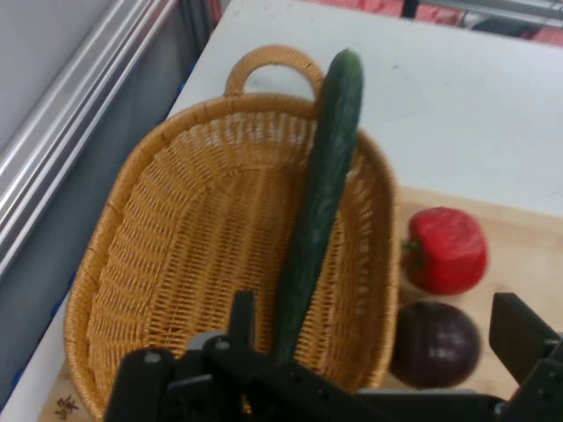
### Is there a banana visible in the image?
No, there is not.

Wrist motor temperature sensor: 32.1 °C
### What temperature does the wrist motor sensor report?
The wrist motor sensor reports a temperature of 32.1 °C.

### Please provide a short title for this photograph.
Produce and a Wicker Basket

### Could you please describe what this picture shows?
A black robotic gripper is positioned over a woven basket containing a long green cucumber, with a red item and a dark purple, round item resting on a wooden surface beside it.

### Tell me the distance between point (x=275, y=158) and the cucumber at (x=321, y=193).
About 12.5 cm.

